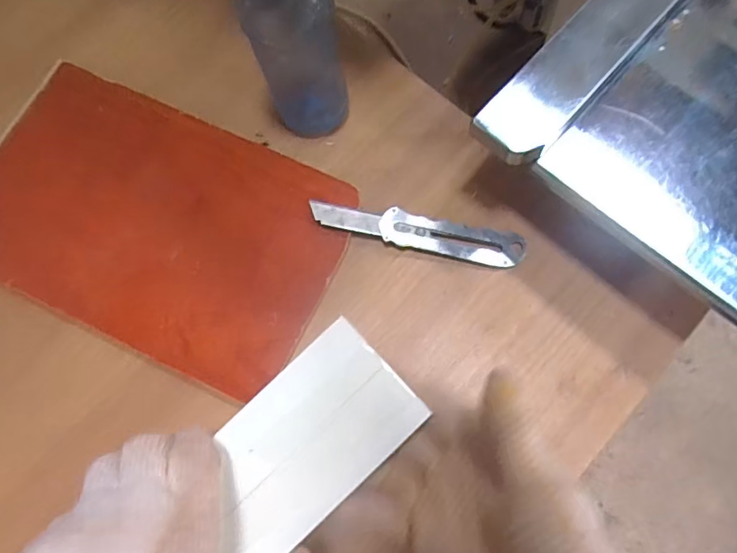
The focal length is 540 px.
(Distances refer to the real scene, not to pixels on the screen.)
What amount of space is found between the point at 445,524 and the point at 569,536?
73mm

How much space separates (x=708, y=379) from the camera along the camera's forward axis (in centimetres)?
120.1

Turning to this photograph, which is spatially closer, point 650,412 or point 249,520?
point 249,520

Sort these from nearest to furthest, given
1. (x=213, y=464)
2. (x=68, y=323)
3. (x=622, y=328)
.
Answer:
(x=213, y=464)
(x=622, y=328)
(x=68, y=323)

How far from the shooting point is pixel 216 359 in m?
0.436

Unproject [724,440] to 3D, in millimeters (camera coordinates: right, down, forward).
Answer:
(796, 367, 1157)

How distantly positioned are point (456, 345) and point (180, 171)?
0.273 m

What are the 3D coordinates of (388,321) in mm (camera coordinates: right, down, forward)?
(17, 36, 439)

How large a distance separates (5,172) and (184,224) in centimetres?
17.1

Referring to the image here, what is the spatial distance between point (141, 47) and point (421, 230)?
0.325 meters

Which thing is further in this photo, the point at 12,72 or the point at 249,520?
the point at 12,72

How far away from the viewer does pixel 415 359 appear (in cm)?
42.8

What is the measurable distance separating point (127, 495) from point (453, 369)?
243mm

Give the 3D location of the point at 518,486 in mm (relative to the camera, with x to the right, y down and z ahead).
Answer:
(76, 105, 267)

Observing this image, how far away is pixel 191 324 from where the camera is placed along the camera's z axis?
445 mm

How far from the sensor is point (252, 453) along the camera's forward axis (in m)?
0.317

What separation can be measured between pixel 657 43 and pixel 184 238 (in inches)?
15.97

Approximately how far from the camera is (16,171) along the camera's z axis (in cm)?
49.4

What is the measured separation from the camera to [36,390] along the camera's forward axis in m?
0.449

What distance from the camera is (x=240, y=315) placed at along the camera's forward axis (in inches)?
17.36

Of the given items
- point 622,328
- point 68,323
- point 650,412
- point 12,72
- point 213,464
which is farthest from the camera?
point 650,412

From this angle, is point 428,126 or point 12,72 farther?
point 12,72

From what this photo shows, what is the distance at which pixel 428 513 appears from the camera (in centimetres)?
31.1
